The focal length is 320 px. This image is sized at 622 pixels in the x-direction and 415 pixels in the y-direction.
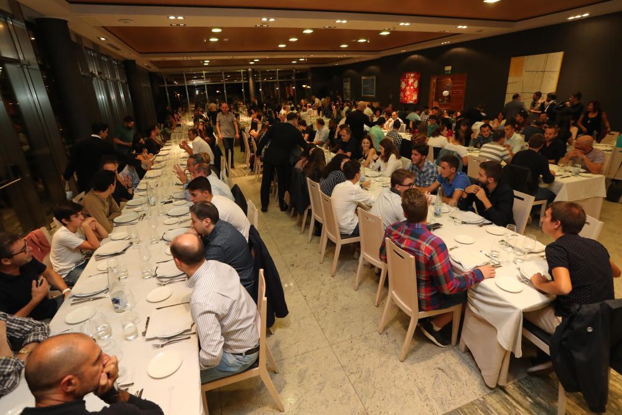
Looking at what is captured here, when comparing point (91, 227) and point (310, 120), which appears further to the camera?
point (310, 120)

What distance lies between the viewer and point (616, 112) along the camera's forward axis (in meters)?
7.08

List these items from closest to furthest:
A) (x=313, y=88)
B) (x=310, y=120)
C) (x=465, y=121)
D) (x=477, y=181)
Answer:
1. (x=477, y=181)
2. (x=465, y=121)
3. (x=310, y=120)
4. (x=313, y=88)

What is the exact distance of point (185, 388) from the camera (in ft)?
4.61

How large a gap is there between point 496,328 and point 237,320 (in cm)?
165

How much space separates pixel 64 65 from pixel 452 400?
6.77m

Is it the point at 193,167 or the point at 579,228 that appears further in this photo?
the point at 193,167

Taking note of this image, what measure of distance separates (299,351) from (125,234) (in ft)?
6.17

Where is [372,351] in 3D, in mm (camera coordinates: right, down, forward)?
(504, 1176, 2625)

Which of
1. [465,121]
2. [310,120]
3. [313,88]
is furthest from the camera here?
[313,88]

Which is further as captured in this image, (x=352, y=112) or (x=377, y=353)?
(x=352, y=112)

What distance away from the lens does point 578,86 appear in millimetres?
7605

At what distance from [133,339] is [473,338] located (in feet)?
7.42

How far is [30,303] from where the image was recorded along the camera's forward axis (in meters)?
2.14

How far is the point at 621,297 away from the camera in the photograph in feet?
9.83

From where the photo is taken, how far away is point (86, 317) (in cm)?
186

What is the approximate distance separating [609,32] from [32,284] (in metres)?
10.4

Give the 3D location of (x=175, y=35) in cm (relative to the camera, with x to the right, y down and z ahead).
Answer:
(-303, -383, 719)

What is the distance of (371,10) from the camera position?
598 centimetres

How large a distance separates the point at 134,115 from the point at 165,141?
8.92 feet

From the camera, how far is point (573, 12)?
682 cm

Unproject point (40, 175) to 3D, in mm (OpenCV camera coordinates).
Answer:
(-4073, -486, 4844)

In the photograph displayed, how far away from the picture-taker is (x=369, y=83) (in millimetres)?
16312
